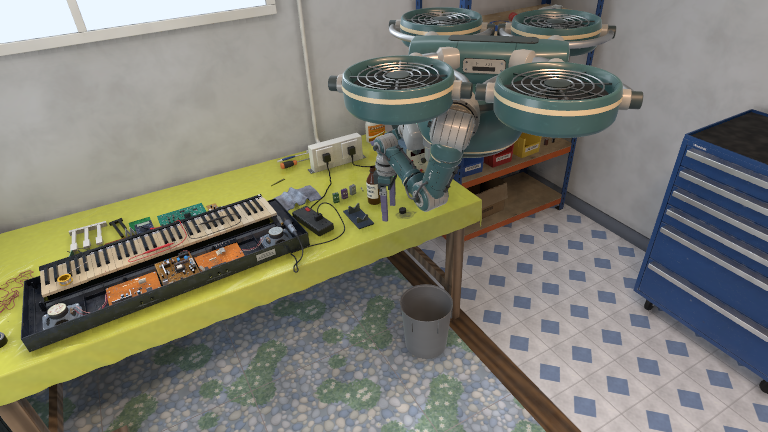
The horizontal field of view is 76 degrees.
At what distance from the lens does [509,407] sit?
6.821 feet

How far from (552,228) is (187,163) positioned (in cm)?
216.2

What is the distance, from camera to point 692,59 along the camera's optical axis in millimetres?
2325

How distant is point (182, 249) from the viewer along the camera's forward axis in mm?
1848

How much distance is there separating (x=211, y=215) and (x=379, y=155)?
33.51 inches

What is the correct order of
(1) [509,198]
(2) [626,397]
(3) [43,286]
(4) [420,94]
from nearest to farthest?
(4) [420,94], (3) [43,286], (2) [626,397], (1) [509,198]

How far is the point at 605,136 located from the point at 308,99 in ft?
5.69

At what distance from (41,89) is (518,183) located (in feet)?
8.87

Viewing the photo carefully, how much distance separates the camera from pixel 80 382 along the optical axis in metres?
2.27

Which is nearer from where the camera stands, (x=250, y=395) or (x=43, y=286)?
(x=43, y=286)

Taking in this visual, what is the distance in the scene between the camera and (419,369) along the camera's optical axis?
88.92 inches

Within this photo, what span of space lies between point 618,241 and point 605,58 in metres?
1.07

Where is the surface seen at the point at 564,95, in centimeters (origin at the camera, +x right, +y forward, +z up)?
(33.1, 90.5, 22.1)

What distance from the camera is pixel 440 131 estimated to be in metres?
1.10

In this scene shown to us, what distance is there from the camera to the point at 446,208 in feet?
6.73

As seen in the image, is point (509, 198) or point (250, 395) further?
point (509, 198)

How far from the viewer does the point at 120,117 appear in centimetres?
208.1

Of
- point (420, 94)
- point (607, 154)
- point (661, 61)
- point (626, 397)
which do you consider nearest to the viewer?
point (420, 94)

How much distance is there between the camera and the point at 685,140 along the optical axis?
1978 millimetres

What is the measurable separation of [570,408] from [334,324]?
1153 millimetres

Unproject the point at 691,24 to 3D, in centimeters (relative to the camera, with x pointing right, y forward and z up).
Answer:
(142.2, 228.1, 88.6)

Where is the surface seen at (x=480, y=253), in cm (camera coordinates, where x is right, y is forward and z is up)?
(57.4, 293.2, -22.3)

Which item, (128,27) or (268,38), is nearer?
(128,27)
